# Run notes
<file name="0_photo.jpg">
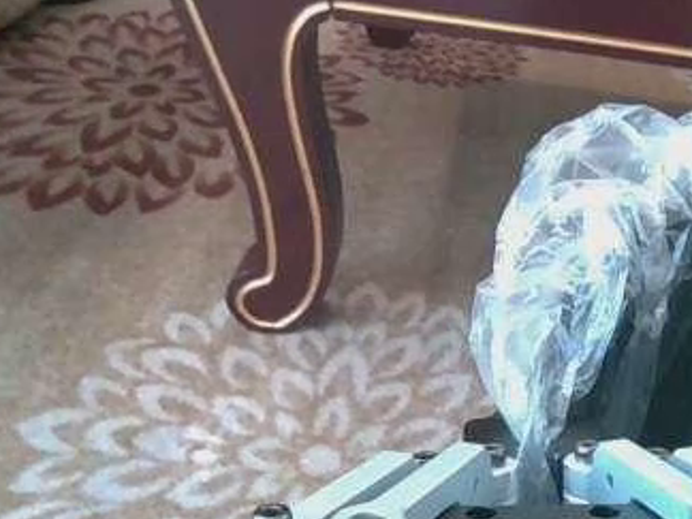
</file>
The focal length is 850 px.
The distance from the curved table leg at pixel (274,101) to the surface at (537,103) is 64.7 cm.
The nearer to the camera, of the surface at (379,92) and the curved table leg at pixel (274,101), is the curved table leg at pixel (274,101).
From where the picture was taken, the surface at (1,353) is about 75.2 cm away.
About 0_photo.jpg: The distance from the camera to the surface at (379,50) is 130.8 cm.
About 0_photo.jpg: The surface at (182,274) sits 84.3 cm from the camera.
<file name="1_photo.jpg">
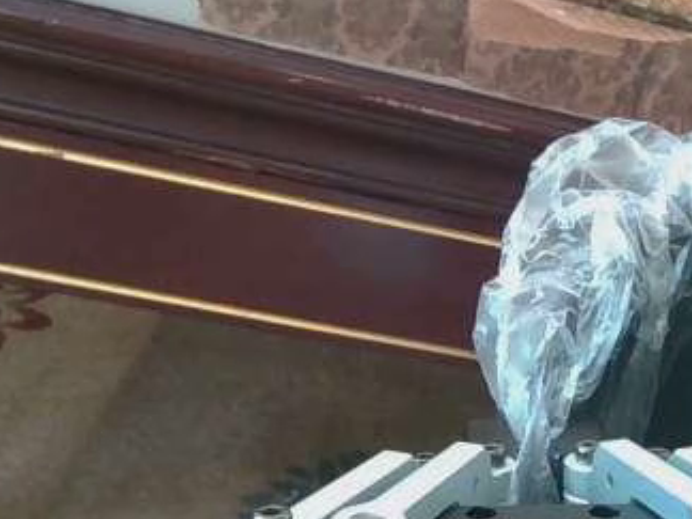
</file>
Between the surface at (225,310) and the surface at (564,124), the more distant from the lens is the surface at (225,310).
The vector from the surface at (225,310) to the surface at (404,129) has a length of 18.5 cm.
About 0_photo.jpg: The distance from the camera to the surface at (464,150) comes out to 106.7 cm.
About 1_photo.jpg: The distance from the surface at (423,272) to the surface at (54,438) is 52.8 cm.
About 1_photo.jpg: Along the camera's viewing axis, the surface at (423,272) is 59.2 cm out.
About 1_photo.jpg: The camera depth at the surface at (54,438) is 93.9 cm.
